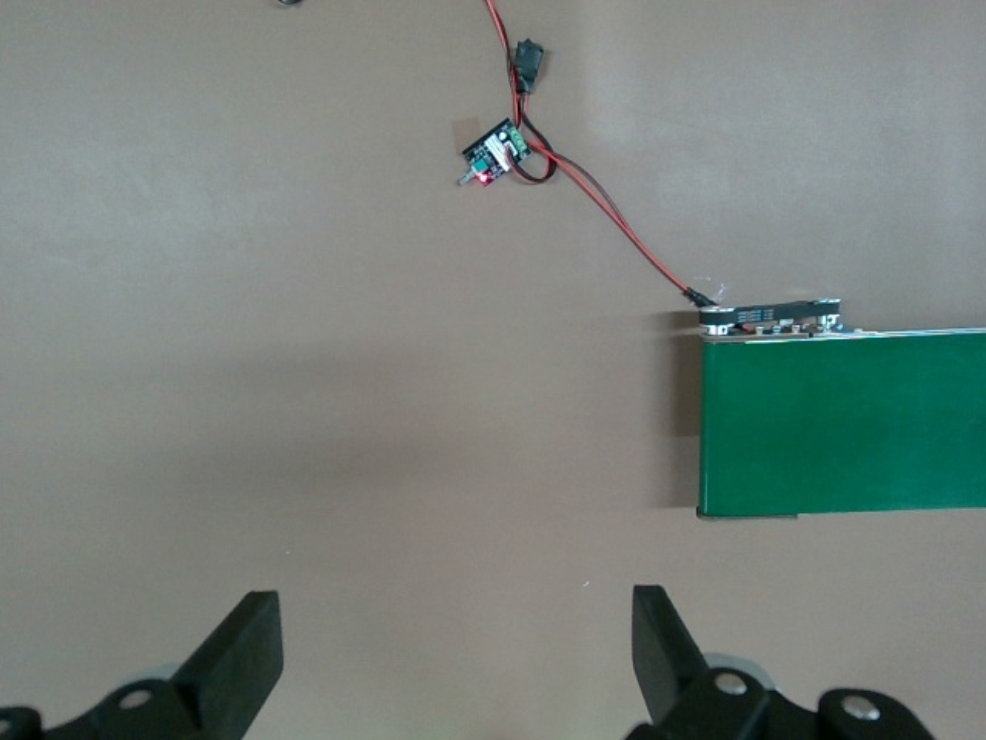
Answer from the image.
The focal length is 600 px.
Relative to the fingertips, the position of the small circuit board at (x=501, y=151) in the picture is higher.
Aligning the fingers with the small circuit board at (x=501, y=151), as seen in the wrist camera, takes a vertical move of 0.22 metres up.
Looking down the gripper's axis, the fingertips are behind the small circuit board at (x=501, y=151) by 0.36 metres.
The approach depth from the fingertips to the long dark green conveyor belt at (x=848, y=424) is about 0.32 metres.
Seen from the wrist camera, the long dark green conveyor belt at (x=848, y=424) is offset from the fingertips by 0.29 metres to the right.
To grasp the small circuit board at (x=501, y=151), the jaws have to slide right.
